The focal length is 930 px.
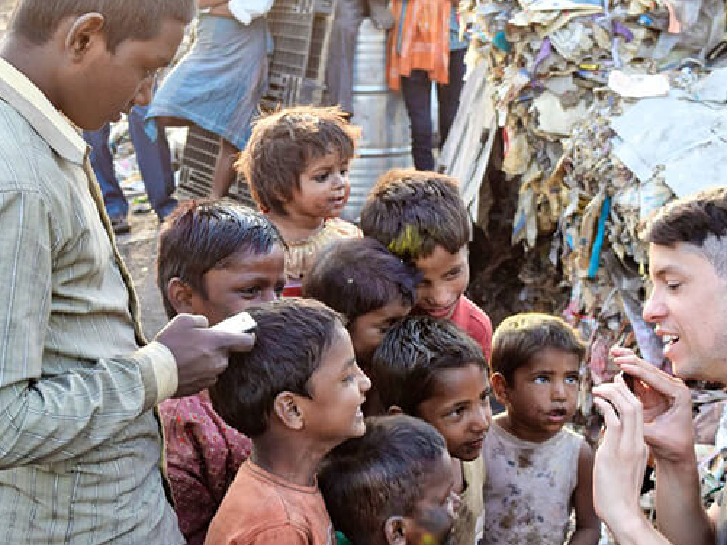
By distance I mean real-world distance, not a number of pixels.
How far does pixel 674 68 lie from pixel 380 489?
3452 mm

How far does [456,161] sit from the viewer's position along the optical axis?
20.1ft

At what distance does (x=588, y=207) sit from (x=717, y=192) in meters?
2.50

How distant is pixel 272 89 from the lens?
6.29 m

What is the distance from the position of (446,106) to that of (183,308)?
15.5 feet

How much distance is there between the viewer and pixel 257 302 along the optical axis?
243 cm

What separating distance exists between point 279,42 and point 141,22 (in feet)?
15.9

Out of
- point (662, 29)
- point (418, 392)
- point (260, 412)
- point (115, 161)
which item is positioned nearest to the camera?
point (260, 412)

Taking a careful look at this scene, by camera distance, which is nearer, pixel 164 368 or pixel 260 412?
pixel 164 368

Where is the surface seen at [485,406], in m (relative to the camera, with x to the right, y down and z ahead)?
(0.33, 0.36, 2.53)

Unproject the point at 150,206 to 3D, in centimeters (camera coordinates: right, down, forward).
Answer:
(-173, -54, 754)

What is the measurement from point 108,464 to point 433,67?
492cm

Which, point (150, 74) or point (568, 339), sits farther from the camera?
point (568, 339)

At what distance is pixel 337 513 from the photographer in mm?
2131

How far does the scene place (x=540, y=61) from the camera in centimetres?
491

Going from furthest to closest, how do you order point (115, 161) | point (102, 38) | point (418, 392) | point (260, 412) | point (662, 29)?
point (115, 161)
point (662, 29)
point (418, 392)
point (260, 412)
point (102, 38)

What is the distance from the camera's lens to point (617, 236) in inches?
179

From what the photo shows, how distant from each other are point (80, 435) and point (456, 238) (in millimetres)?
1650

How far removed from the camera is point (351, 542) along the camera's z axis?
2182 mm

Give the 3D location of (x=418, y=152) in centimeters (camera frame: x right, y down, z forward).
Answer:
(39, -85, 665)

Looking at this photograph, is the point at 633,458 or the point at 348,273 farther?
the point at 348,273

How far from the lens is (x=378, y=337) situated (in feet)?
8.83

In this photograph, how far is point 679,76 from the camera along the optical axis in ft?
15.4
